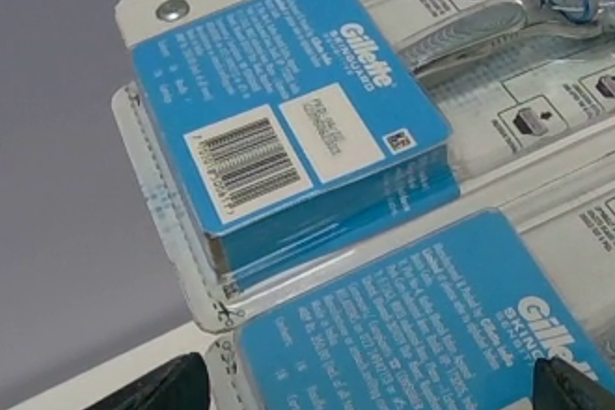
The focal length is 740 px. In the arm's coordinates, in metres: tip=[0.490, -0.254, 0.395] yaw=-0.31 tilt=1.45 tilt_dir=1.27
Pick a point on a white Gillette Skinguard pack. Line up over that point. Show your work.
White Gillette Skinguard pack: at (302, 118)
Going straight down, the gripper lands at: (376, 388)
Offset right in the image ≈ -0.022 m
Offset up in the image ≈ 0.077 m
Image right, in the arm's axes = (cos(yaw), sin(yaw)) = (cos(-0.31), sin(-0.31)) = (0.952, -0.305)
Image up, in the arm's axes = (-sin(yaw), cos(yaw)) = (0.305, 0.952)
Move = offset right × image right + offset up × image up = -0.022 × (0.952, -0.305) + 0.077 × (0.305, 0.952) = (0.003, 0.080) m
New position = tip + move = (0.490, -0.254) + (0.003, 0.080) = (0.493, -0.174) m
Length of the move = √(0.003² + 0.080²) = 0.080 m
Lined up before moving (within 0.02 m)? 0.080 ≥ 0.02, so no
